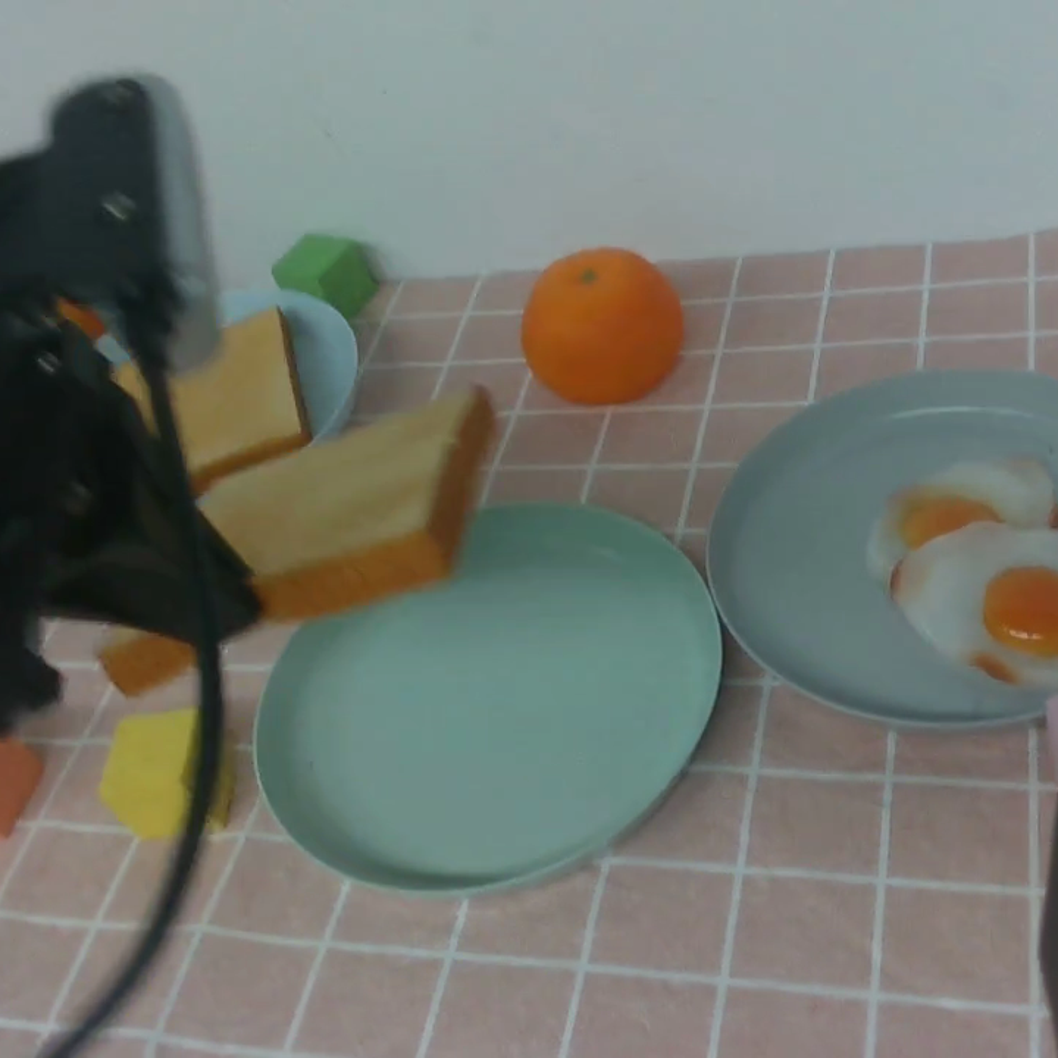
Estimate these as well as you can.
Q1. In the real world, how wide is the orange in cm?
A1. 7.6 cm.

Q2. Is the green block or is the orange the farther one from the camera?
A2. The green block.

